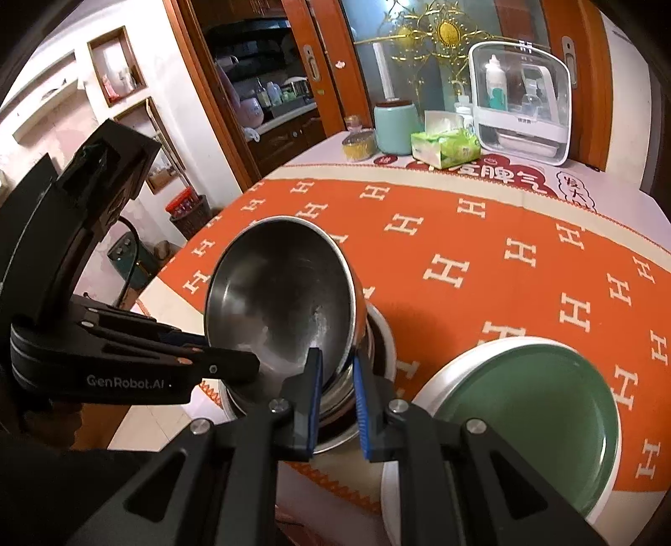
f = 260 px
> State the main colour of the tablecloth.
The tablecloth is mainly orange.
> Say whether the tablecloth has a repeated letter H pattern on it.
Yes, it does.
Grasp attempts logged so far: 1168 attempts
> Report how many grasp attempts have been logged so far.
1168 attempts
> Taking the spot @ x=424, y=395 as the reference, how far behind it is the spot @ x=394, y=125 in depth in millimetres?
about 295 millimeters
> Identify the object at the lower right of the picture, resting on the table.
It is a round green plate with a white one under it.
